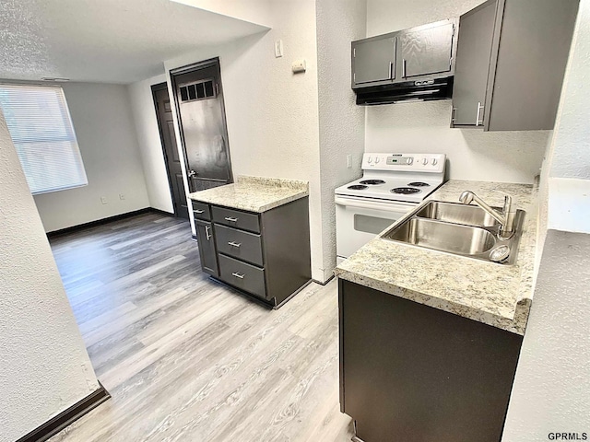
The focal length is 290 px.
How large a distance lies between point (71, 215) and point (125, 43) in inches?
128

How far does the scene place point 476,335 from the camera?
885 millimetres

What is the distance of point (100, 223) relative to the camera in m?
4.84

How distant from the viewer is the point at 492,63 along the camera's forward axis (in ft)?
5.48

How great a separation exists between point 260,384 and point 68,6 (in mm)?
2451

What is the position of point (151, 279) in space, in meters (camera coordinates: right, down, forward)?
(-1.47, 0.60, 2.97)

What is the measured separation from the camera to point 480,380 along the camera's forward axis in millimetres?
913

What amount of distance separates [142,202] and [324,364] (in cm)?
477

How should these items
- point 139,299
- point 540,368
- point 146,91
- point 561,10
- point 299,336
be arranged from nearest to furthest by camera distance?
point 540,368, point 561,10, point 299,336, point 139,299, point 146,91

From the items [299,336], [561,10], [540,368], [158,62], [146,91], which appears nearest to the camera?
[540,368]

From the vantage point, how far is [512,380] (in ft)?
2.81

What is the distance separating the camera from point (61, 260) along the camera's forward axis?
141 inches

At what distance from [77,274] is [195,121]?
2.15 m

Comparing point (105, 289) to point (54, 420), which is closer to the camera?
point (54, 420)

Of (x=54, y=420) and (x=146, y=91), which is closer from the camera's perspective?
(x=54, y=420)

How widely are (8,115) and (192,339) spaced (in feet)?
13.4

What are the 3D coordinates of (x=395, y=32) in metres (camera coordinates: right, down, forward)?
(0.76, -1.42, 2.19)

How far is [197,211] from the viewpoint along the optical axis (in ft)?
8.59

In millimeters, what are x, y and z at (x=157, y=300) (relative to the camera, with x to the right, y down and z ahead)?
(-1232, 713, 2594)

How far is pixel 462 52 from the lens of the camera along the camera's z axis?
189 centimetres

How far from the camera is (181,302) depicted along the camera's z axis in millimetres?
2547

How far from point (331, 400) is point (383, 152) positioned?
2.13 m

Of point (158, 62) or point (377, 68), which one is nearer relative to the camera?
point (377, 68)
